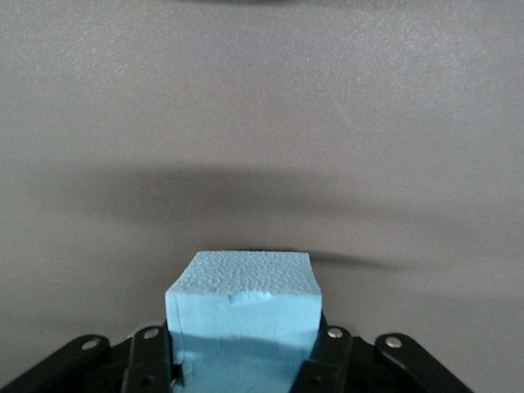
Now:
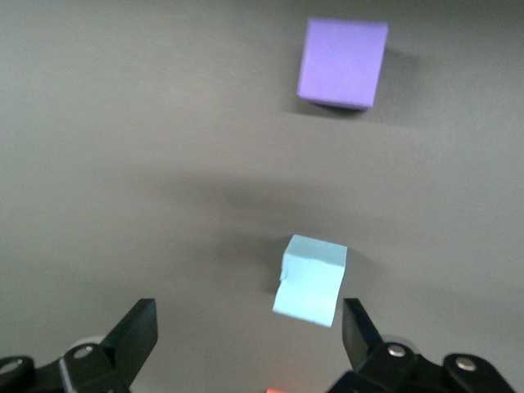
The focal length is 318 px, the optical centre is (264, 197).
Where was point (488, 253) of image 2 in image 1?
out of view
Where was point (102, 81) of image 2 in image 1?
out of view
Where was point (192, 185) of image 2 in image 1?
[6, 162]
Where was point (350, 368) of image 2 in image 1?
on the gripper
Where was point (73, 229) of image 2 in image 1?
out of view
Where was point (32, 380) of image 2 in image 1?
on the gripper
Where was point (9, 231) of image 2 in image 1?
out of view
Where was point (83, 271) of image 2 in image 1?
out of view
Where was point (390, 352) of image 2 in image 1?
on the gripper
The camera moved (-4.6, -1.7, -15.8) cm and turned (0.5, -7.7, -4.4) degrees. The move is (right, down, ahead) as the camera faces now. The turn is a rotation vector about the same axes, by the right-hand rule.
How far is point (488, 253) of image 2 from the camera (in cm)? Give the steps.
Same point in image 1: out of view, so can't triangulate
Estimated depth: about 30.6 cm
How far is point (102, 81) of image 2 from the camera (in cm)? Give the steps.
Same point in image 1: out of view, so can't triangulate
Estimated depth: about 37.4 cm
